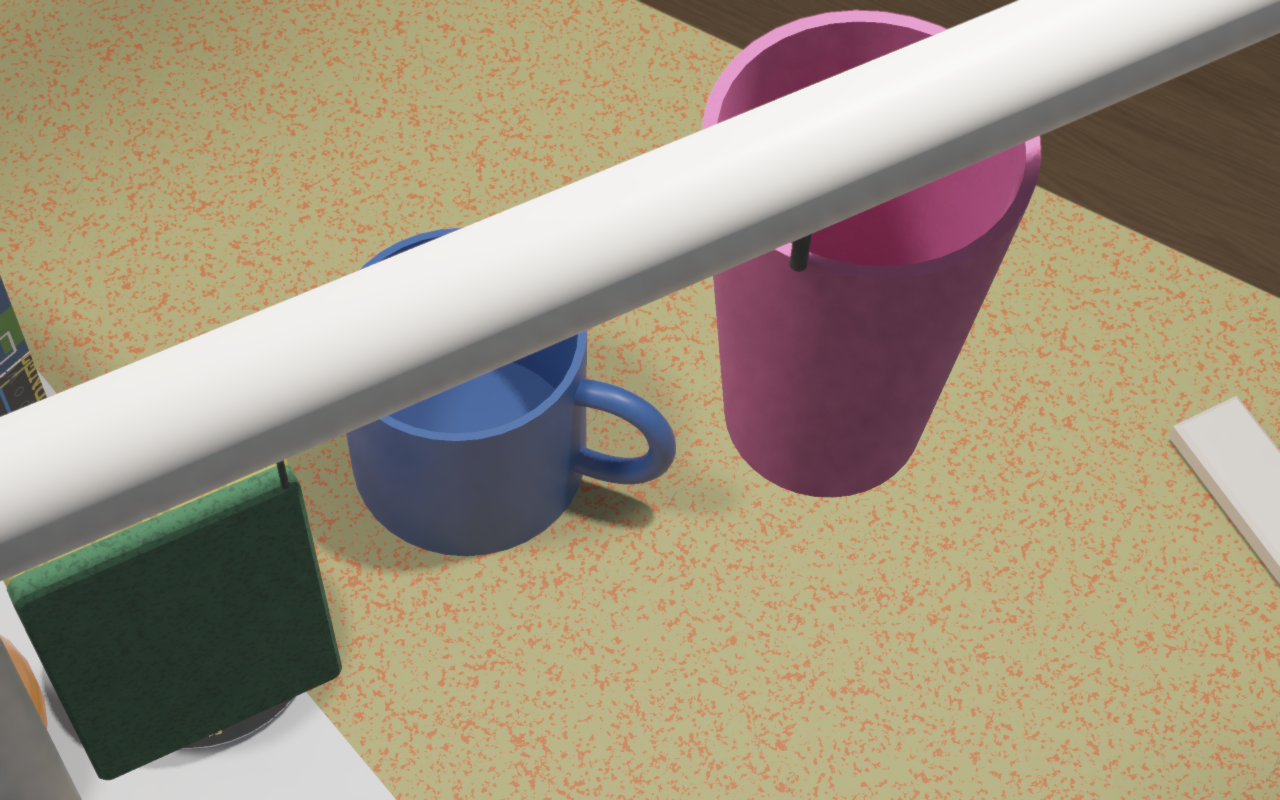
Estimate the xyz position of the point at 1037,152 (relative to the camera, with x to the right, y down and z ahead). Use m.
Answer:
(0.081, -0.051, 0.461)

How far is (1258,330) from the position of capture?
35.40 inches

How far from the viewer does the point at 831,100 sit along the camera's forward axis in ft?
1.339

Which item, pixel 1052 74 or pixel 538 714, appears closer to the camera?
pixel 1052 74

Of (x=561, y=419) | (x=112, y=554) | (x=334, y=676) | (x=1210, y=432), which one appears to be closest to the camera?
(x=112, y=554)

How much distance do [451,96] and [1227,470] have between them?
0.355 meters

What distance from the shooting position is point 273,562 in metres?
0.435

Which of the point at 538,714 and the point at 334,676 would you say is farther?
the point at 538,714

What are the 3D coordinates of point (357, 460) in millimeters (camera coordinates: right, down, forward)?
(-103, 22, 820)

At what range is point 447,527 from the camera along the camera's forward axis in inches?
32.25

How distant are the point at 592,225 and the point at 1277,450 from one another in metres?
0.528

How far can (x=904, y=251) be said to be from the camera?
1.732 feet

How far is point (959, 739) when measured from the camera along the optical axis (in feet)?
2.636

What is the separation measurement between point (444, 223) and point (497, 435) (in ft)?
0.573

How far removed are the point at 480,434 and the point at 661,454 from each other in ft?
0.238

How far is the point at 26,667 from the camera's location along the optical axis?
758 mm

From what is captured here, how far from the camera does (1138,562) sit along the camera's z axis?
2.765ft
